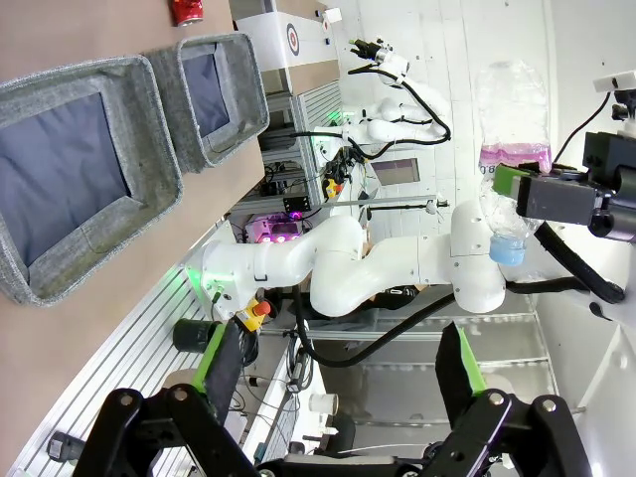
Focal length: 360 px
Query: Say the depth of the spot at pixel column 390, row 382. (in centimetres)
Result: 303.6
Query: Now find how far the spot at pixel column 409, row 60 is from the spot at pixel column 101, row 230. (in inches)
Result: 119.5
